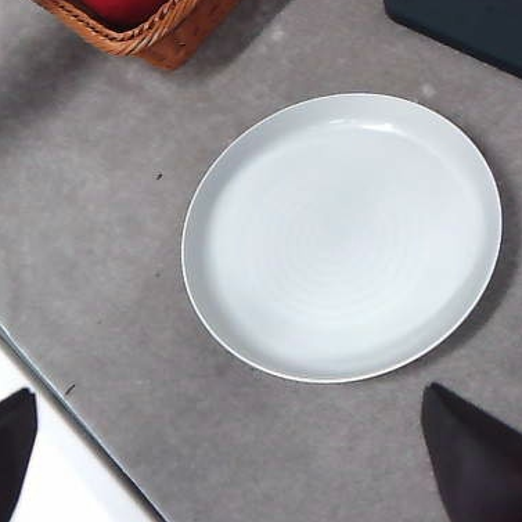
Width-wise, the plate comes in at 7.2 in.
Seen from the camera, the plate lies at a depth of 14.8 in.
